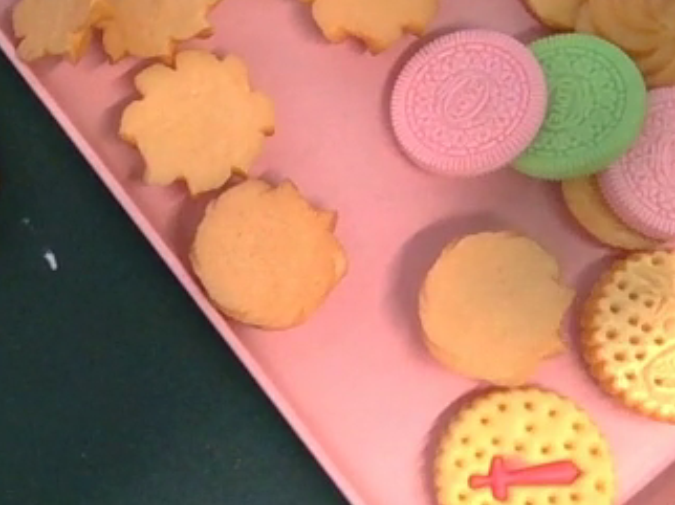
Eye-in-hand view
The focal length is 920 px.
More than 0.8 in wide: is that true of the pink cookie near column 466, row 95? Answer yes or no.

Yes.

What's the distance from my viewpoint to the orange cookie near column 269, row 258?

9.6 in.

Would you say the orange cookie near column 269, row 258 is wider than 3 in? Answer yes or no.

No.

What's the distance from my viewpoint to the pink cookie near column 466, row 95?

10.3 in.

